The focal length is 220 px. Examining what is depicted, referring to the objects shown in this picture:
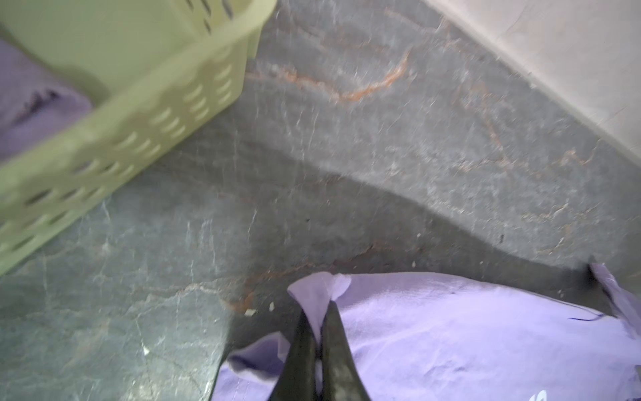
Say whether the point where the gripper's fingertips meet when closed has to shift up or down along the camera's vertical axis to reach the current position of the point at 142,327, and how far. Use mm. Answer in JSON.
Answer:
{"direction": "down", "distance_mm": 22}

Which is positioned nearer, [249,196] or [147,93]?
[147,93]

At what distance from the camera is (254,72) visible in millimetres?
150

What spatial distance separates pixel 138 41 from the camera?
0.122 m

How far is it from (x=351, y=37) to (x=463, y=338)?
26.7 centimetres

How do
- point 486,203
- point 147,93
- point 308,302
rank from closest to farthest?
point 147,93, point 308,302, point 486,203

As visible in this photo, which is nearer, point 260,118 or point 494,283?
point 260,118

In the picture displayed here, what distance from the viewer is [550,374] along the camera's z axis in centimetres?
25.3

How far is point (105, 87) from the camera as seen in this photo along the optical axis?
119 millimetres

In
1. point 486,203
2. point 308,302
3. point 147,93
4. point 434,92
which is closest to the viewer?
point 147,93

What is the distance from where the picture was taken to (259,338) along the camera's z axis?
0.151m

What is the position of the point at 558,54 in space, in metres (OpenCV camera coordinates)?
(0.274, -0.145, 0.256)

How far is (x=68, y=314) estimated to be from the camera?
118 mm

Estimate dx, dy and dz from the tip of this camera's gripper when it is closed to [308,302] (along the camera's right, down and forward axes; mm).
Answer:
(-4, -10, -6)

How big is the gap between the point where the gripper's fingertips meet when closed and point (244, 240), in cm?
7.6

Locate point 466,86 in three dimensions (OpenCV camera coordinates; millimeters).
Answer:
(145, -96, 221)

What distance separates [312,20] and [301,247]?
0.507ft

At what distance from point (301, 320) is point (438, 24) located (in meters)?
0.255

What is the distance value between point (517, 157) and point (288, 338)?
0.289 metres

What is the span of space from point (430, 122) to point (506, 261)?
16.7 centimetres

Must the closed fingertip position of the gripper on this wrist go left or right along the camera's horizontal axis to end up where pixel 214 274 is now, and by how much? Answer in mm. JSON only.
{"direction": "left", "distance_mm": 66}

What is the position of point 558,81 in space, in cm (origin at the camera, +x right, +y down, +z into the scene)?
(30.7, -13.1, 28.7)

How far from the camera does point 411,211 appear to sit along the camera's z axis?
196mm

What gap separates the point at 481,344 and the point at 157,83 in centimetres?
30.4

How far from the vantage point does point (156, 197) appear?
131 millimetres

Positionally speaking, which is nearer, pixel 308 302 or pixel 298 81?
pixel 308 302

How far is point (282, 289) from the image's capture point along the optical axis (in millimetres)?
157
